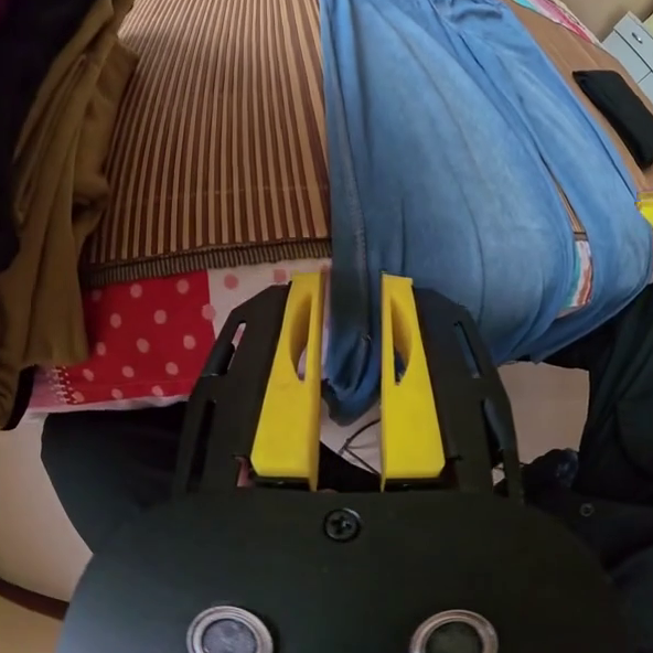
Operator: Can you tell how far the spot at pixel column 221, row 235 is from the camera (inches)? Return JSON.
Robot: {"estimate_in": 6.9}
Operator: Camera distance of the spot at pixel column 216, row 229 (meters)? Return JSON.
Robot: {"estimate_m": 0.175}
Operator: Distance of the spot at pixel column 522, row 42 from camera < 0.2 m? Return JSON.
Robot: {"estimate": false}
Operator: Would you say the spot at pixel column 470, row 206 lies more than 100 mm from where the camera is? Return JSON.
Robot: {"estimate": true}
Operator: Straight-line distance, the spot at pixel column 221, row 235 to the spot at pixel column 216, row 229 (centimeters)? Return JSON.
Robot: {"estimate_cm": 0.4}
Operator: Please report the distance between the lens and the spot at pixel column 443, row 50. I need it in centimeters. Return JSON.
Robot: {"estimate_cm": 26.7}
